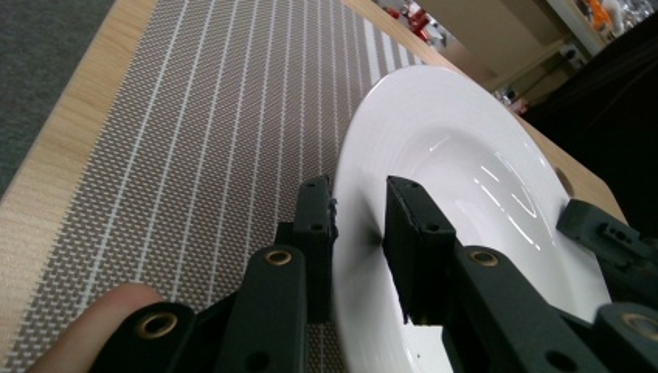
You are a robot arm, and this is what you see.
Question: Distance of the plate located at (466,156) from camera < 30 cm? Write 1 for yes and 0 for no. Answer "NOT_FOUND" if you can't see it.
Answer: 1

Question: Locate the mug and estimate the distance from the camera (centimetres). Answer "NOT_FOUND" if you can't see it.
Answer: NOT_FOUND

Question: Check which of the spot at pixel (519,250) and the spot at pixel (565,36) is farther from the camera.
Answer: The spot at pixel (565,36)

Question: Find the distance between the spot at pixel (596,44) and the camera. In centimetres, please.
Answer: 163.9 cm

